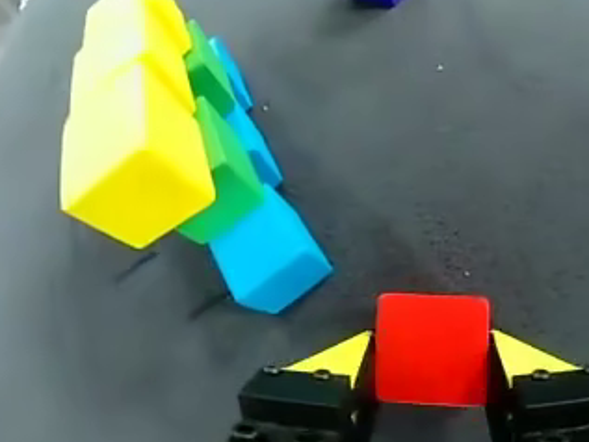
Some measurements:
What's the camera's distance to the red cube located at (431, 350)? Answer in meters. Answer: ~0.096 metres
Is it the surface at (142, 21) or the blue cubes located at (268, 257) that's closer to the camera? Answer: The surface at (142, 21)
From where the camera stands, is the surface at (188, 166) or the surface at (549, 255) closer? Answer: The surface at (188, 166)
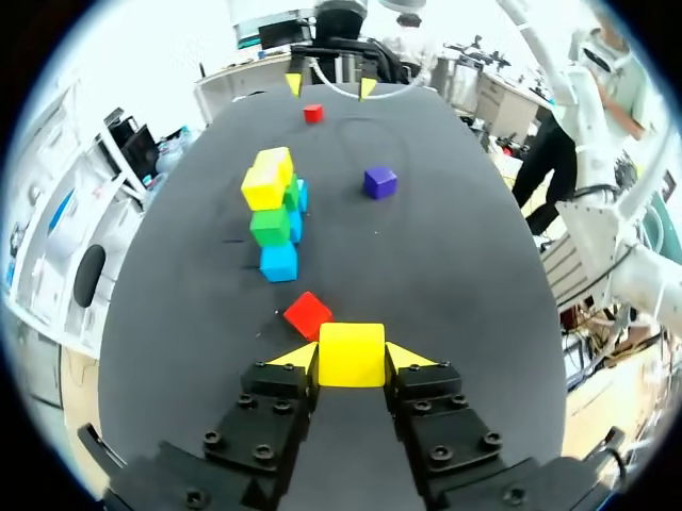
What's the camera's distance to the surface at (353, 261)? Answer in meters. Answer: ~0.241 metres
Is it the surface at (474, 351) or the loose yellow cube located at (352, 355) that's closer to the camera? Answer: The loose yellow cube located at (352, 355)
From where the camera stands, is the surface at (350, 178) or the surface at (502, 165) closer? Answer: The surface at (350, 178)
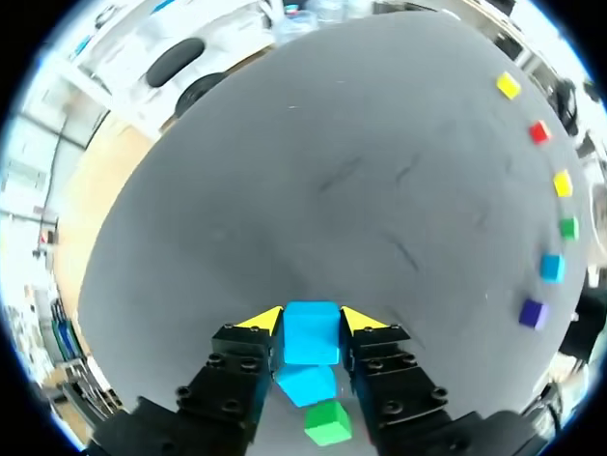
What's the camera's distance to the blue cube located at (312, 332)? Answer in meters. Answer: ~0.098 metres
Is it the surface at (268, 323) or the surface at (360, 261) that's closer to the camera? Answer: The surface at (268, 323)
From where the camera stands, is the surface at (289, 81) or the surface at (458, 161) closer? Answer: The surface at (458, 161)
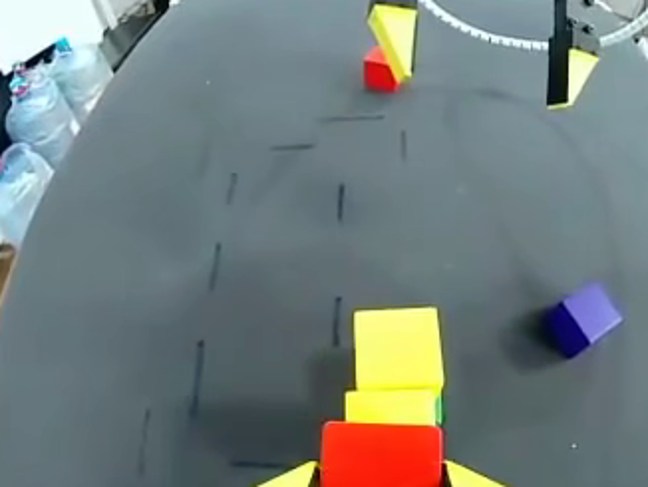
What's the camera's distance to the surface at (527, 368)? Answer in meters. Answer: ~0.216 metres
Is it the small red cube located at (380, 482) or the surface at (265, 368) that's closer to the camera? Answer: The small red cube located at (380, 482)
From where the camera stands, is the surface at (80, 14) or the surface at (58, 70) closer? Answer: The surface at (58, 70)
